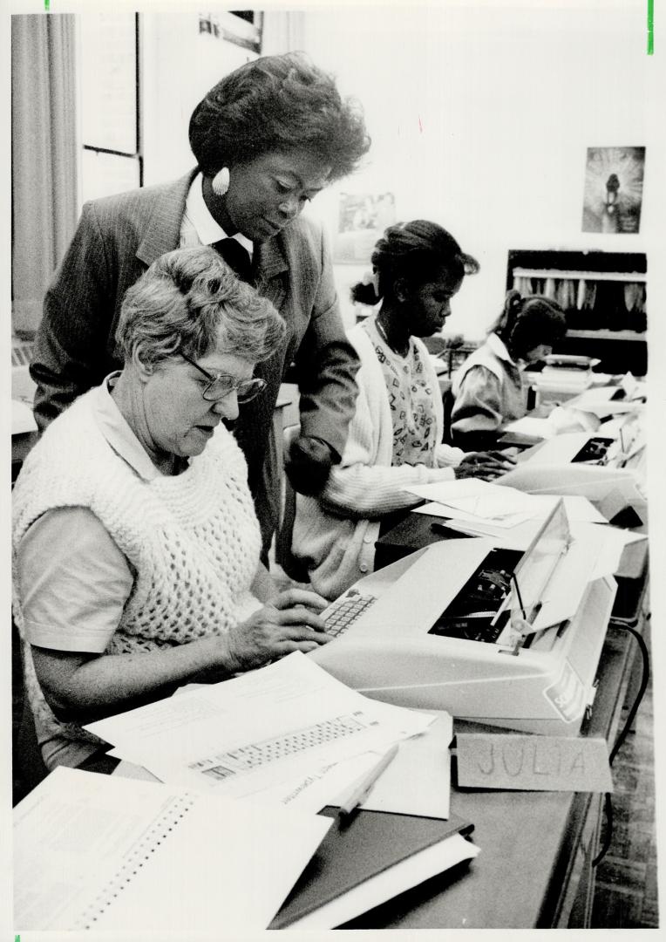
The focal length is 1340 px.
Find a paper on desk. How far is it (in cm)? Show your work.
Pixel: (256, 728)
Edge pixels: (92, 731), (429, 717)
Size in pixels = sqrt((429 - 92)^2 + (731 - 717)^2) = 337 px
Physical size: about 30.7 cm
Depth = focal length * physical size / size in pixels = 1340 * 30.7 / 337 = 122.1 cm
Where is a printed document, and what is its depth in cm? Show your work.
Pixel: (152, 858)
Edge pixels: (16, 852), (307, 861)
Size in pixels = sqrt((307 - 16)^2 + (861 - 852)^2) = 291 px
Physical size: about 23.6 cm
Depth = focal length * physical size / size in pixels = 1340 * 23.6 / 291 = 108.7 cm
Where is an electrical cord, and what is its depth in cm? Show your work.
Pixel: (623, 737)
Edge pixels: (595, 864), (649, 616)
Size in pixels = sqrt((649 - 595)^2 + (864 - 616)^2) = 254 px
Physical size: about 26.5 cm
Depth = focal length * physical size / size in pixels = 1340 * 26.5 / 254 = 139.8 cm
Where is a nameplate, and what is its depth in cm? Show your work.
Pixel: (532, 763)
Edge pixels: (458, 757), (608, 767)
Size in pixels = sqrt((608 - 458)^2 + (767 - 757)^2) = 150 px
Physical size: about 13.3 cm
Depth = focal length * physical size / size in pixels = 1340 * 13.3 / 150 = 118.8 cm
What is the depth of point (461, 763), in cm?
117.9
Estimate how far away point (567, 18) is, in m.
1.359
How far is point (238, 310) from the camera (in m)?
1.365
